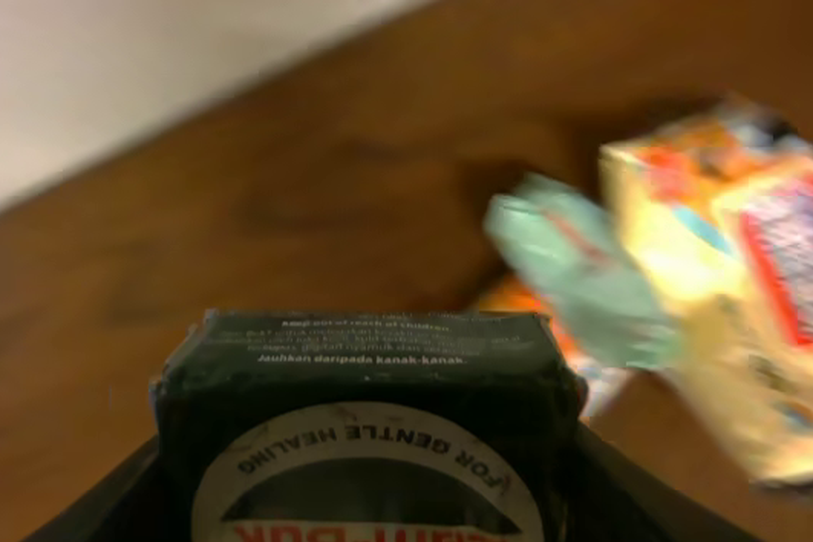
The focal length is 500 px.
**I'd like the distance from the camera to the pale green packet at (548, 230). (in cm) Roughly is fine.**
25 cm

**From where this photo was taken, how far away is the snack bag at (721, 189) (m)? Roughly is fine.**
0.25 m

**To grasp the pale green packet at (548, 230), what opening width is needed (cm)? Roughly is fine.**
5 cm

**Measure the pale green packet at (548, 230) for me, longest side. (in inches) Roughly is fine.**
5 in

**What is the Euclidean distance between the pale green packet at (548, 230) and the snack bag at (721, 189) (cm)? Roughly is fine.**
9 cm

